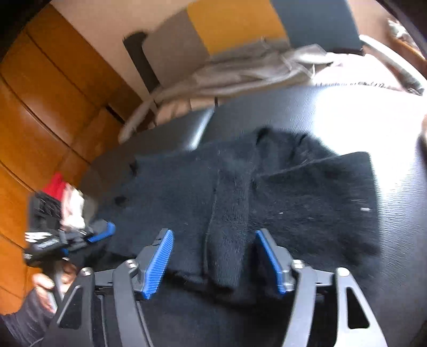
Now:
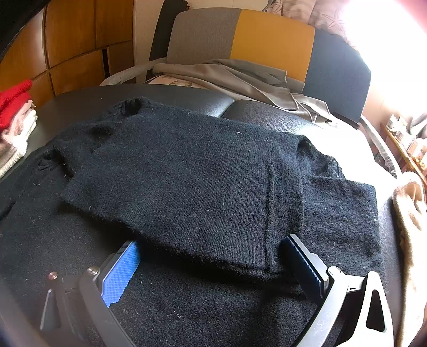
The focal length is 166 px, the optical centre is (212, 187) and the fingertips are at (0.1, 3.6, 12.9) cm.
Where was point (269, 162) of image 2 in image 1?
[217, 176]
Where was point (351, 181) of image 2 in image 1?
[322, 162]
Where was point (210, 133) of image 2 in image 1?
[177, 170]
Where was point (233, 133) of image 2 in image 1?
[193, 161]
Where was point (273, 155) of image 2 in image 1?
[221, 167]
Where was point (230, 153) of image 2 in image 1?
[187, 182]
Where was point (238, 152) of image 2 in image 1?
[193, 179]
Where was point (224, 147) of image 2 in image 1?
[185, 178]
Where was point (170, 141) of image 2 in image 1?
[154, 191]
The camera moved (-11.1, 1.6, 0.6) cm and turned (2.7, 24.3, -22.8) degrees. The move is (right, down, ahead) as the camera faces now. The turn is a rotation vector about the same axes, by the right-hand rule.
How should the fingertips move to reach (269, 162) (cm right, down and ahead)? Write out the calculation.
Match in image 1: (217, 176)
Lens distortion: small
Corrected for the turn = (217, 176) rotated by (-2.7, -24.3, 22.8) degrees = (148, 171)
Disparity in x = 148 − 269 = -121 px
Pixels from centre = 148 − 212 = -64 px
Depth = (focal length × move right − pixels from centre × move ahead) / disparity = (166 × (-11.1) − (-64) × 0.6) / (-121) = (-1842.6 − (-38.4)) / (-121) = -1804.2 / (-121) = 14.9 cm
Right of the camera ≈ 5.3 cm
Down from the camera ≈ -2.4 cm
Offset = (right, down, depth) − fingertips = (5.3, -2.4, 14.9) − (0.1, 3.6, 12.9) = (5.2, -6.0, 2.0) cm
If I closed now, would that point be between the fingertips? no
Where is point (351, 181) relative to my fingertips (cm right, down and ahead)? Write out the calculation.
Match in image 1: (322, 162)
Lens distortion: too large to triangulate
Depth by eye ≈ 13.5 cm
Right of the camera ≈ 15.3 cm
Down from the camera ≈ -0.6 cm
Offset = (right, down, depth) − fingertips = (15.3, -0.6, 13.5) − (0.1, 3.6, 12.9) = (15.2, -4.2, 0.6) cm
If I closed now, would that point be between the fingertips? no
